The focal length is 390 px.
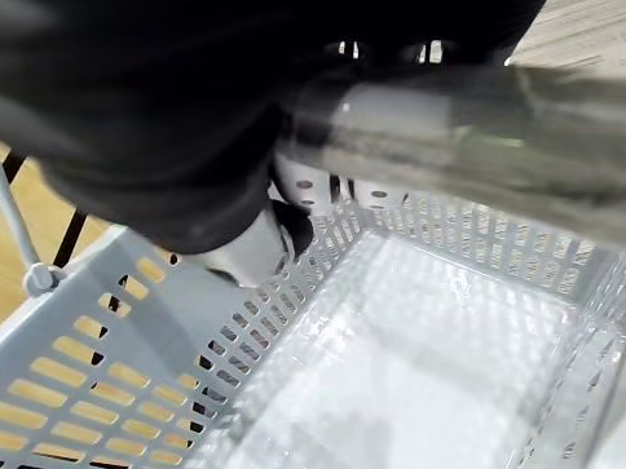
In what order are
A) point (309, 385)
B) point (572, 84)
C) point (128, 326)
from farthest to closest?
point (309, 385)
point (128, 326)
point (572, 84)

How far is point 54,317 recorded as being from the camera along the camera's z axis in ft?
0.67

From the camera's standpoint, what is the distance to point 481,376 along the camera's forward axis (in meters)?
0.31

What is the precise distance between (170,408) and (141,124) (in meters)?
0.28

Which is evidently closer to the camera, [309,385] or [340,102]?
[340,102]

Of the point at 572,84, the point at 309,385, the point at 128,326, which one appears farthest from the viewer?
the point at 309,385

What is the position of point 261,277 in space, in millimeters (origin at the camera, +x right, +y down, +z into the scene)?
(-14, 12, 107)

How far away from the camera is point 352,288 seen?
1.228 feet

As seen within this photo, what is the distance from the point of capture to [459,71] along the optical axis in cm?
6.1

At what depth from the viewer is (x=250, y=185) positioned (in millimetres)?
76

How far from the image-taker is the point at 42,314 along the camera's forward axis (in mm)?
201

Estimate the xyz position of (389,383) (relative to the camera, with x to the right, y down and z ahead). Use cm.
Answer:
(6.3, 12.1, 32.0)

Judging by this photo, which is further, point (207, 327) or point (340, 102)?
point (207, 327)

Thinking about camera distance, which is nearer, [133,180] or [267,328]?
[133,180]

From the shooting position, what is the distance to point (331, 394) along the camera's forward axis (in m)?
0.32

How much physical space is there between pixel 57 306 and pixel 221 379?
145 millimetres

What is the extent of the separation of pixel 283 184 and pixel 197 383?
0.822 feet

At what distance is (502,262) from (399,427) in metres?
0.16

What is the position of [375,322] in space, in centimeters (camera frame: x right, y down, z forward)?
(5.7, 7.9, 35.2)

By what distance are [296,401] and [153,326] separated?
14.4cm

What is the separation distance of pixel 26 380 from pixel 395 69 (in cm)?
22.4

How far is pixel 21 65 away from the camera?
0.153 feet

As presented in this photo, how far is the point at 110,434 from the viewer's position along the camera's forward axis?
238mm
